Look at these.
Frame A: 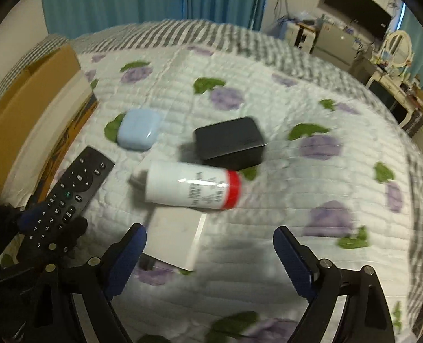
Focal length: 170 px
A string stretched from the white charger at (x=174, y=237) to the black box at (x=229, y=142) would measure ten centimetres.
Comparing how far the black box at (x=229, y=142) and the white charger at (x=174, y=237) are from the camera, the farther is the black box.
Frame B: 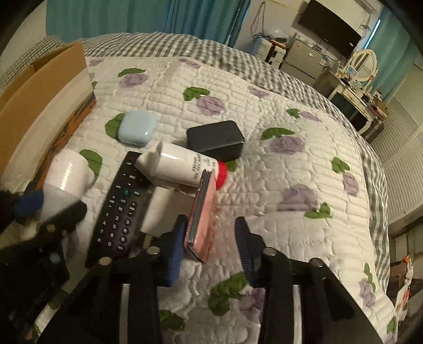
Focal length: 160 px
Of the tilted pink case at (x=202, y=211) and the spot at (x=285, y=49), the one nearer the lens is the tilted pink case at (x=202, y=211).
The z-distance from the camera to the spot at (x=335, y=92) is one hundred fifteen centimetres.
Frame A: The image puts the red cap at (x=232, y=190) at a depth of fourteen centimetres.
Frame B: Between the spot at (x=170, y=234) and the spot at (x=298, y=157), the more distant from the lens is the spot at (x=298, y=157).
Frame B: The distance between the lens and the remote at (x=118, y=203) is fifteen centimetres.
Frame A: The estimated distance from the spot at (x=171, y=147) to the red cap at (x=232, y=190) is nine centimetres.
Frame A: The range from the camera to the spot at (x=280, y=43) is thirty centimetres.
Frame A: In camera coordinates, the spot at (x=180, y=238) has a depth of thirteen centimetres.
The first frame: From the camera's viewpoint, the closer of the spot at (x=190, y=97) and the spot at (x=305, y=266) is the spot at (x=305, y=266).
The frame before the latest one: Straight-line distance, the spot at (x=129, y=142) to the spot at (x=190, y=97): nine centimetres.
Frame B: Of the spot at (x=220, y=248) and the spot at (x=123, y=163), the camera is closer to the spot at (x=220, y=248).
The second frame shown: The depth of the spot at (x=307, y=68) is one hundred fourteen centimetres.
